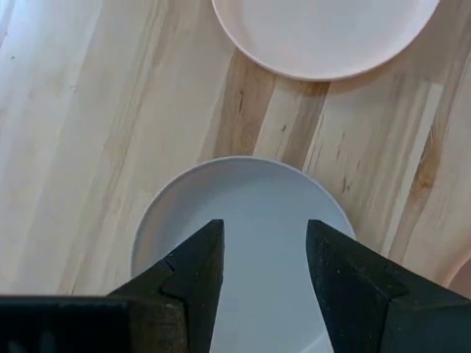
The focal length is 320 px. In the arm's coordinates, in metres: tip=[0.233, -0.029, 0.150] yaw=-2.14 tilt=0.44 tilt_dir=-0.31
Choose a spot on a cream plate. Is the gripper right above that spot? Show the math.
Cream plate: pixel (248, 205)
Spot straight below the gripper: (276, 216)
Gap right in the image ≈ -0.023 m
Gap up in the image ≈ 0.009 m
Image right, in the arm's axes = (cos(yaw), sin(yaw)) = (cos(-2.14), sin(-2.14)) = (-0.539, -0.842)
Image up, in the arm's axes = (-sin(yaw), cos(yaw)) = (0.842, -0.539)
Move = gap right × image right + gap up × image up = -0.023 × (-0.539, -0.842) + 0.009 × (0.842, -0.539) = (0.020, 0.015) m
Goal = tip + move = (0.233, -0.029) + (0.020, 0.015) = (0.253, -0.014) m
Distance to move = √(0.020² + 0.015²) = 0.025 m
Lined up (within 0.02 m)? 0.025 ≥ 0.02, so no
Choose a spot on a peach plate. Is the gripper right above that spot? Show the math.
Peach plate: pixel (327, 35)
Spot straight below the gripper: (276, 216)
Gap right in the image ≈ 0.046 m
Gap up in the image ≈ 0.153 m
Image right, in the arm's axes = (cos(yaw), sin(yaw)) = (cos(-2.14), sin(-2.14)) = (-0.539, -0.842)
Image up, in the arm's axes = (-sin(yaw), cos(yaw)) = (0.842, -0.539)
Move = gap right × image right + gap up × image up = 0.046 × (-0.539, -0.842) + 0.153 × (0.842, -0.539) = (0.104, -0.121) m
Goal = tip + move = (0.233, -0.029) + (0.104, -0.121) = (0.337, -0.150) m
Distance to move = √(0.104² + (-0.121)²) = 0.160 m
Lined up (within 0.02 m)? 0.160 ≥ 0.02, so no
